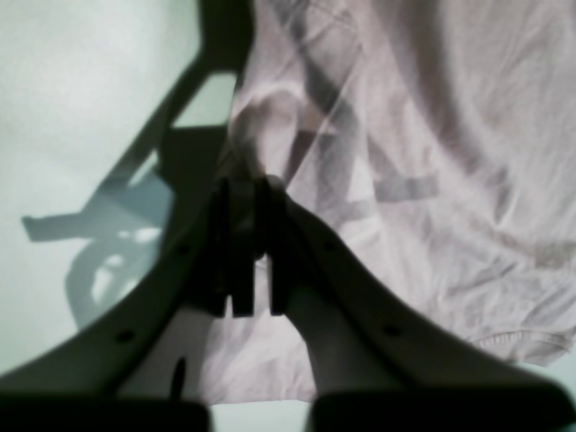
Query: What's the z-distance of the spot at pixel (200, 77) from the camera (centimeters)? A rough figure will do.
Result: 11 cm
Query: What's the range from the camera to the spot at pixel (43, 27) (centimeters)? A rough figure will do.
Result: 9 cm
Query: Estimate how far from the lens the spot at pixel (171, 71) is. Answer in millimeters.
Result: 108 mm
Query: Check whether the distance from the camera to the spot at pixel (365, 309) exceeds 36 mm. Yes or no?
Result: yes
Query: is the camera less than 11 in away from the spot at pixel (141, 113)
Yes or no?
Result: yes
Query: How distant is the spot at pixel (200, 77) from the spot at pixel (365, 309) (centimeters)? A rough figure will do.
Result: 9 cm
